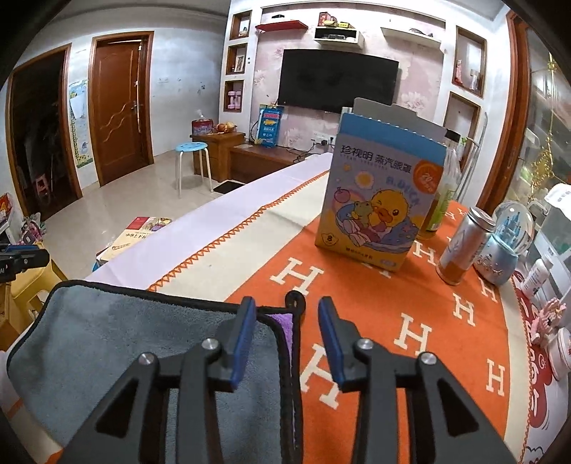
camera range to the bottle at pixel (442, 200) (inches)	11.4
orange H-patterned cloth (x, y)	(410, 322)
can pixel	(463, 246)
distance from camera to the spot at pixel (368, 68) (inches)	50.8
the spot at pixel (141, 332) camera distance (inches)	6.0
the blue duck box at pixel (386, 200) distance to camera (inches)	8.7
